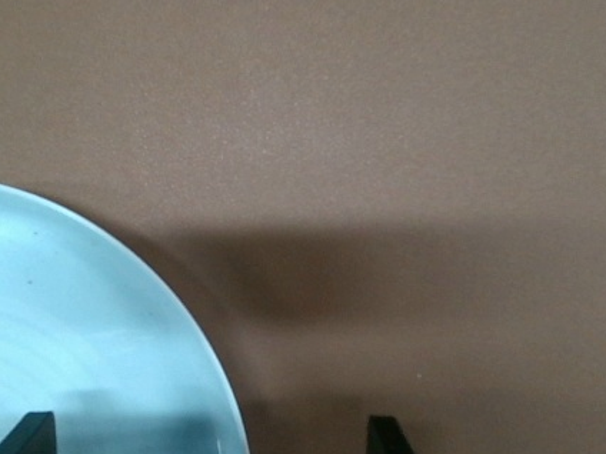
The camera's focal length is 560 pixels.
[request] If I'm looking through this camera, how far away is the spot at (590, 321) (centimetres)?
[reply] Depth: 17 centimetres.
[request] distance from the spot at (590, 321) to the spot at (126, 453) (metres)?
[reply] Around 0.14 metres, point to point.
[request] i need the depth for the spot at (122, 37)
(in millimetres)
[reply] 163 millimetres, roughly.
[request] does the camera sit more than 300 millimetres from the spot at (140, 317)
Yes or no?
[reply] No.
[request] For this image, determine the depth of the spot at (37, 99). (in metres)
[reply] That's 0.16 metres.
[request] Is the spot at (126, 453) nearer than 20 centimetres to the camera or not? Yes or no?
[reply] Yes.
